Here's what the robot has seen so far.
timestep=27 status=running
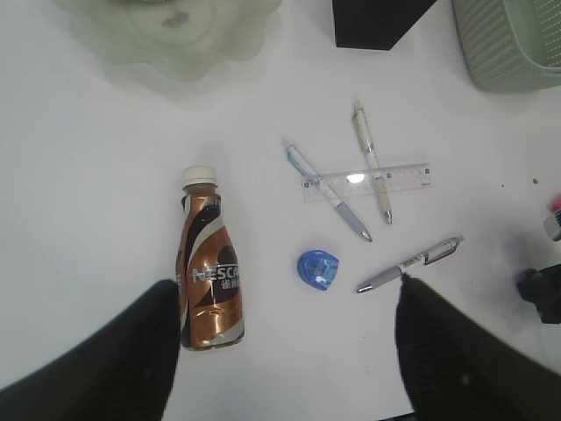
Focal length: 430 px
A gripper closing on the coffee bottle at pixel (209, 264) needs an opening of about 5.3 cm.
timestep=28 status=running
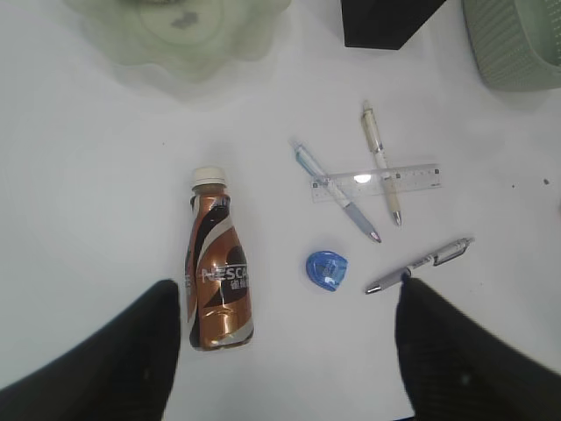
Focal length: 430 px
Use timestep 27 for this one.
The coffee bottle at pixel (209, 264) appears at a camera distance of 37.7 cm.
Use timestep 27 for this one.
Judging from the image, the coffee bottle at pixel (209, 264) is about 16.2 cm long.
